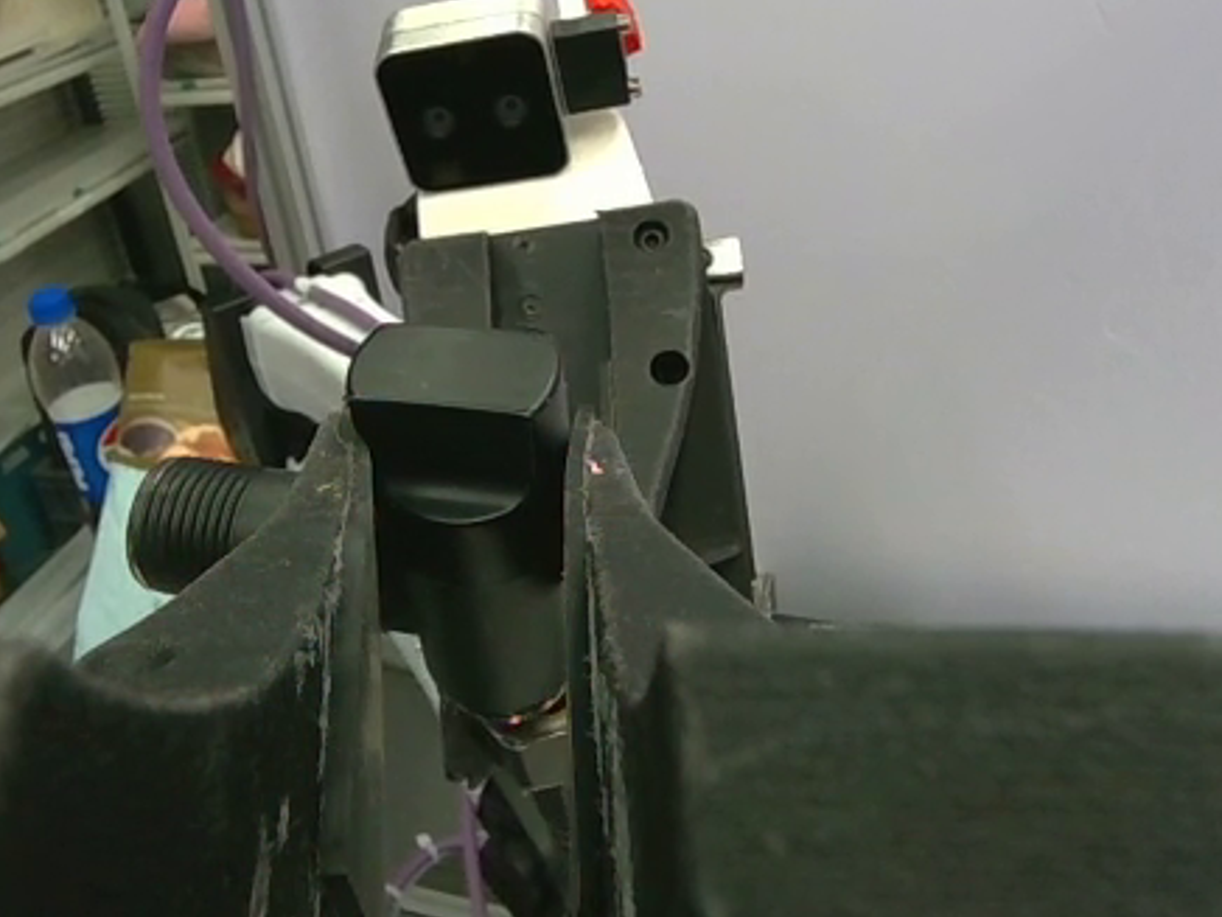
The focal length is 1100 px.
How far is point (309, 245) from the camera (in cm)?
74.6
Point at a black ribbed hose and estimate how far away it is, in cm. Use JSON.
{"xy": [200, 508], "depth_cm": 14.9}
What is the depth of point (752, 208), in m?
0.66
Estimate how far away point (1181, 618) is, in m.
0.68
